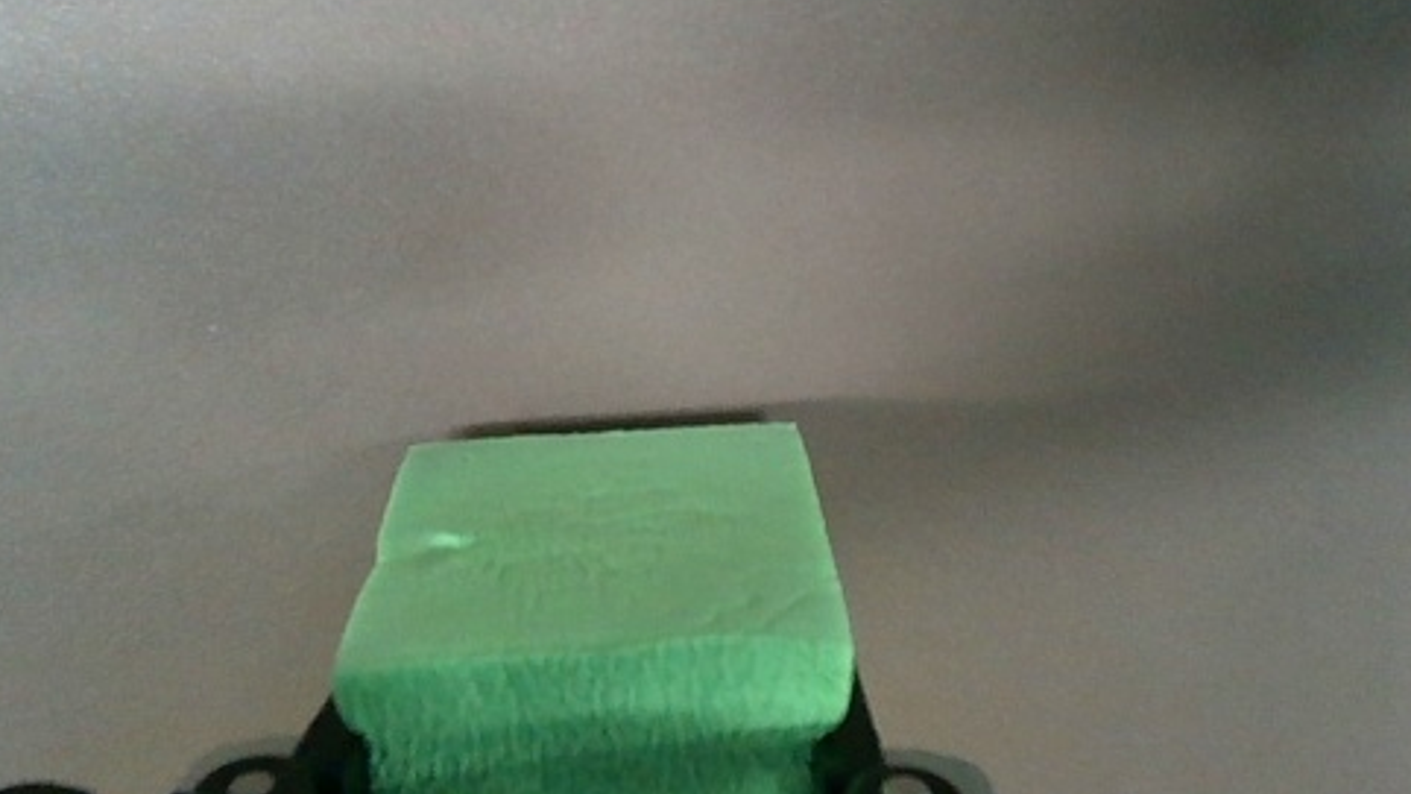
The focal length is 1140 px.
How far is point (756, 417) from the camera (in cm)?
18.8
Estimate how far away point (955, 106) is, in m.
0.176
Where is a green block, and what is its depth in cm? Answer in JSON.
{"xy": [595, 675], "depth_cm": 13.0}
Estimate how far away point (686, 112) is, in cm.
17.3
